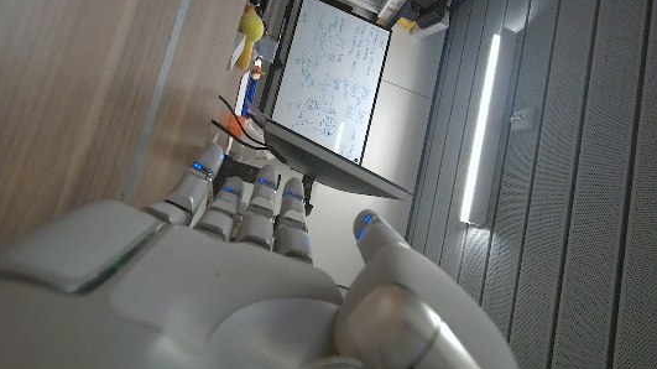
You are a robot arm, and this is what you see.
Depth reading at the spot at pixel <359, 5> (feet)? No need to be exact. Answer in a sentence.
I'd say 8 ft.

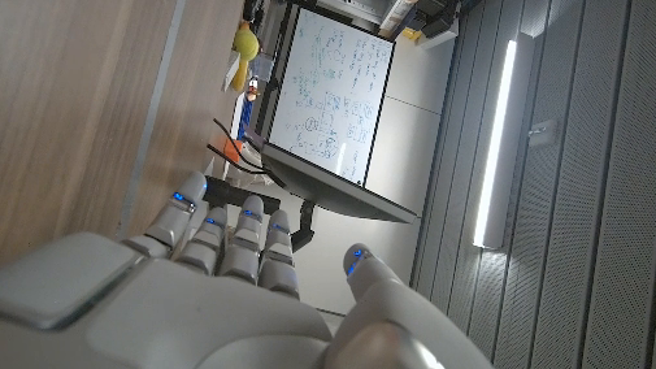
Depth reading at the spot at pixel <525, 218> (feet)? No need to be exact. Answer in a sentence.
I'd say 6 ft.

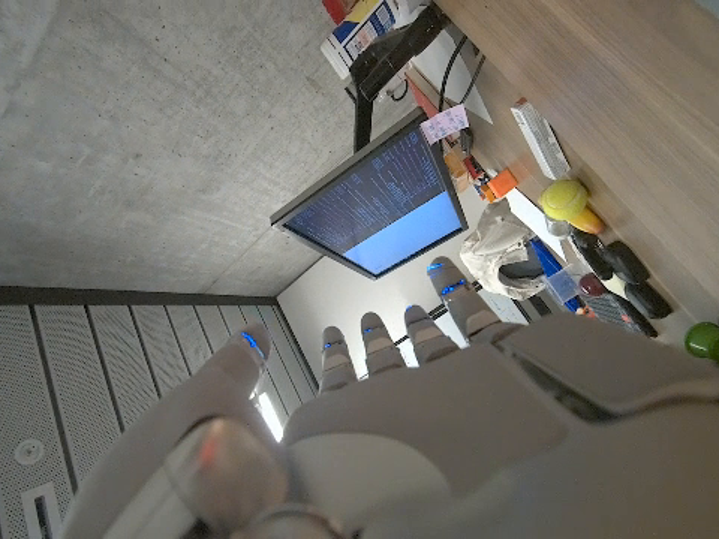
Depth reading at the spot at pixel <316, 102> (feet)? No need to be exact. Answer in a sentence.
I'd say 4 ft.

